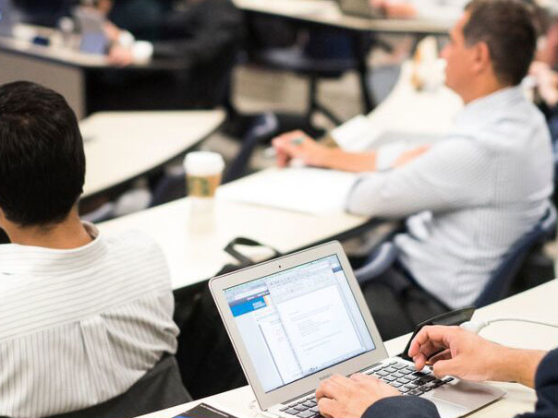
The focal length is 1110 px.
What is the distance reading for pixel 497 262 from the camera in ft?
9.50

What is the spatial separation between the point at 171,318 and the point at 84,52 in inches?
150

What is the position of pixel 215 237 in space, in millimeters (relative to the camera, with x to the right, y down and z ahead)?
(-163, 74, 2853)

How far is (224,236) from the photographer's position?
2.86 meters

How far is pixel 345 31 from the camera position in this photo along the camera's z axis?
6905 mm

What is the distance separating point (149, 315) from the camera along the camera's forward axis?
2026 mm

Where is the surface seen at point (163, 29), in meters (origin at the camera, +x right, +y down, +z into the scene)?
(-0.74, -1.15, 7.11)

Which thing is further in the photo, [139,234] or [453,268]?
[453,268]

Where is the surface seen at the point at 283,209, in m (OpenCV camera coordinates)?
(0.01, 0.00, 3.11)

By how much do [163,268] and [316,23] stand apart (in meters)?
5.06

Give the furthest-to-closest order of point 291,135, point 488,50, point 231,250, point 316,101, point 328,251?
point 316,101
point 291,135
point 488,50
point 231,250
point 328,251

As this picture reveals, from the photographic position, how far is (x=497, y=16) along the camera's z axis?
2.97m

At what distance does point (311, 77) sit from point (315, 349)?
5.38m

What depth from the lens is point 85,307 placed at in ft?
6.30

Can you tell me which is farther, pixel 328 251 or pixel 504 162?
pixel 504 162

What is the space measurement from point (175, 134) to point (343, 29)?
293cm

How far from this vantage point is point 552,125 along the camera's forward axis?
4496 mm

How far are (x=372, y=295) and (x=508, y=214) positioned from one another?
0.42 m

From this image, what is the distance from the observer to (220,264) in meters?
2.65

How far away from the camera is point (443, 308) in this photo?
9.59 ft

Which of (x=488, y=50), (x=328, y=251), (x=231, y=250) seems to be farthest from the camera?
(x=488, y=50)

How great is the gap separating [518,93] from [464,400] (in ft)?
4.75

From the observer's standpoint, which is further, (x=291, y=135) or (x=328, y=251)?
(x=291, y=135)
